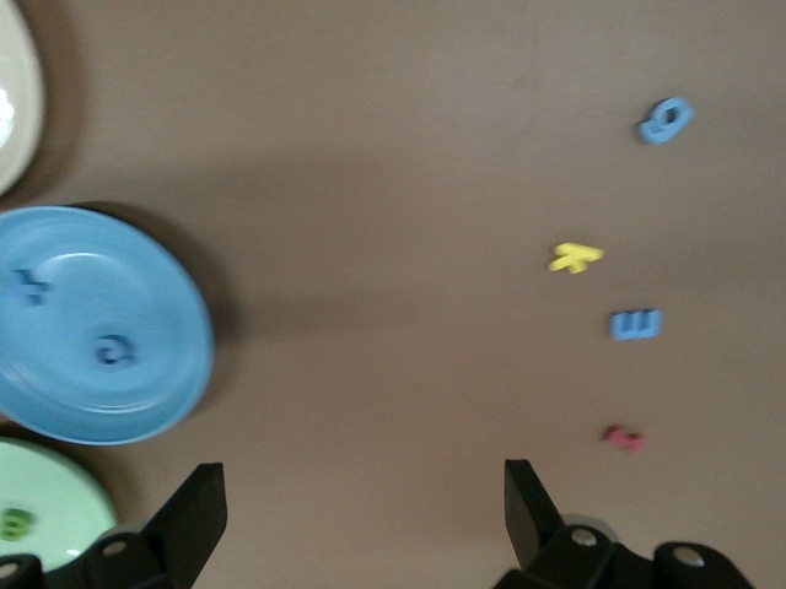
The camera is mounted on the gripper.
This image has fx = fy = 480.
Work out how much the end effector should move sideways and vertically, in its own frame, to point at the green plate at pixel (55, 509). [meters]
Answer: left by 0.300 m, down by 0.168 m
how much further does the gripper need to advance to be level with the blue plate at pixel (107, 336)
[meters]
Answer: around 0.225 m
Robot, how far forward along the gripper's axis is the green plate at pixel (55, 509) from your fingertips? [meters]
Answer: around 0.256 m
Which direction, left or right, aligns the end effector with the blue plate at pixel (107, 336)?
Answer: left
